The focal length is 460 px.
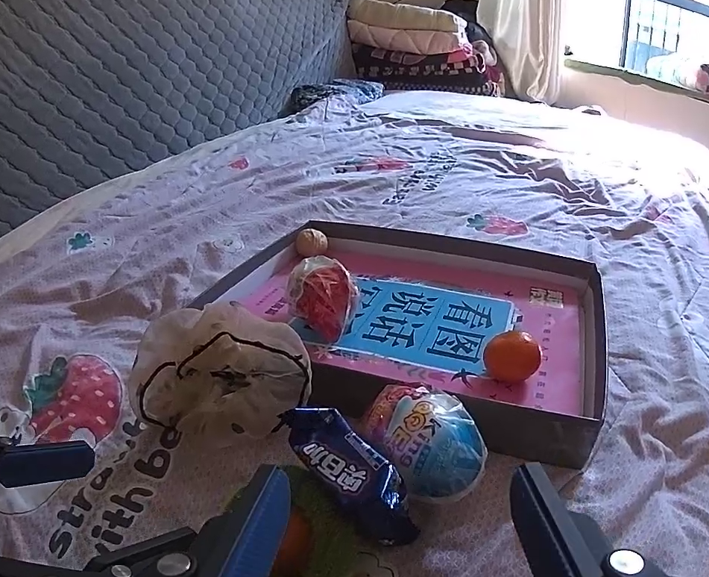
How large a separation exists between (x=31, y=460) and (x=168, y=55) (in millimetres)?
1049

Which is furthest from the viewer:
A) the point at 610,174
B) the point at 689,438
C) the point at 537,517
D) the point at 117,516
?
the point at 610,174

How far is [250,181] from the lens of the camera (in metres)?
0.687

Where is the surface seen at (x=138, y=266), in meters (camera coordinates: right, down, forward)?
(-0.240, -0.030, 0.470)

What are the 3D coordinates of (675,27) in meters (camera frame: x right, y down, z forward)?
(2.289, -2.106, 2.417)

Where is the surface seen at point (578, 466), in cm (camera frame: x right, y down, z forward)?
(12.8, 10.0, 22.6)

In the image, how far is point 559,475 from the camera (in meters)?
0.224

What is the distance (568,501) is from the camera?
0.208 meters

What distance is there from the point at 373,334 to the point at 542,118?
48.13 inches

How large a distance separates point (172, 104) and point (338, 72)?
37.74 inches

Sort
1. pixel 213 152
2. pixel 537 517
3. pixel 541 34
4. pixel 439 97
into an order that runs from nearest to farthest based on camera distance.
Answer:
pixel 537 517, pixel 213 152, pixel 439 97, pixel 541 34

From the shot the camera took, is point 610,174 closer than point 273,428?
No

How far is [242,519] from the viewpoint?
0.090m

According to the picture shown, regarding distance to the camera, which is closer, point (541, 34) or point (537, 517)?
point (537, 517)

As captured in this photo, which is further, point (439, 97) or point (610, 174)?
point (439, 97)

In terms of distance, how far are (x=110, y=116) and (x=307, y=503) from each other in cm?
92.3

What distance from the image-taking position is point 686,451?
0.747 feet

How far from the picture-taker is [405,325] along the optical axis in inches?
14.13

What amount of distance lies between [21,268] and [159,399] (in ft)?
1.229

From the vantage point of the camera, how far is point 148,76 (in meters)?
0.891

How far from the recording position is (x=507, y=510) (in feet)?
0.675

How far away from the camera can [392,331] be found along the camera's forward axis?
35.0 centimetres

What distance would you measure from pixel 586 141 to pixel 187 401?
1.043 metres
